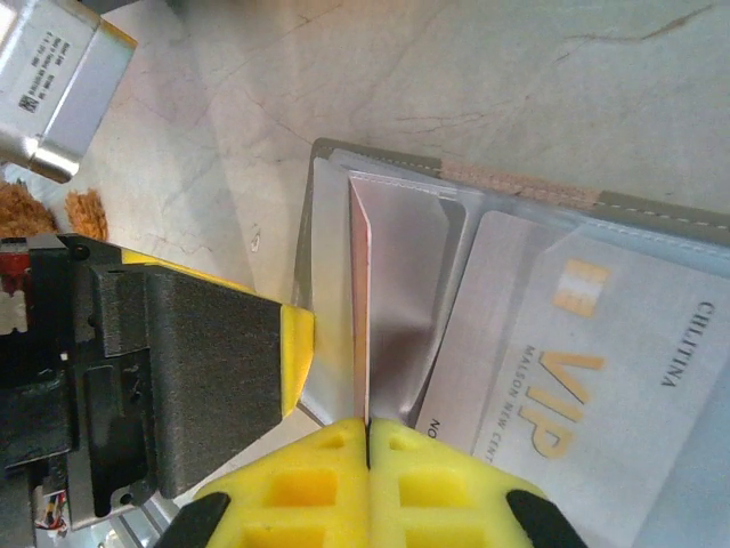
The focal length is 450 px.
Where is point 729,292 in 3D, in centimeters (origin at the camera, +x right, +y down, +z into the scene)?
(7.1, 0.3, 8.5)

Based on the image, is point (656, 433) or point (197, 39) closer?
point (656, 433)

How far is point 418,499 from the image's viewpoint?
7.1 cm

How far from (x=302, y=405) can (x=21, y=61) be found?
0.455 ft

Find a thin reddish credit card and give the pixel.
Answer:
[362,309]

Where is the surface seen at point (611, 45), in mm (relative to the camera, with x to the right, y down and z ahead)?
(59, -54, 104)

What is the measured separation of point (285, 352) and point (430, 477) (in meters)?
0.07

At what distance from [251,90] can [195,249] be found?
0.09 m

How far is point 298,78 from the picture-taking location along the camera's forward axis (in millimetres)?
178

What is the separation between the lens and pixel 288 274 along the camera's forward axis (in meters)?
0.18

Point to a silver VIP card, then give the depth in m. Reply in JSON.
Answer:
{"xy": [570, 344], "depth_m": 0.102}

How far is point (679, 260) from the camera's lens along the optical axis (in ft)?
0.29

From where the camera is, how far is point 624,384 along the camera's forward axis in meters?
0.10

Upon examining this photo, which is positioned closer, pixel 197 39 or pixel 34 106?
pixel 34 106

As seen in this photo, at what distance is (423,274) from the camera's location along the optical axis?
0.12 m

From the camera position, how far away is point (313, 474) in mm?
70

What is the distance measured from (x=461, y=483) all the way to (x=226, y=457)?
0.252 ft

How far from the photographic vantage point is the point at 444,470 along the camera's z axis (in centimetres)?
7.0

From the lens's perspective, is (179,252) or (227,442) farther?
(179,252)
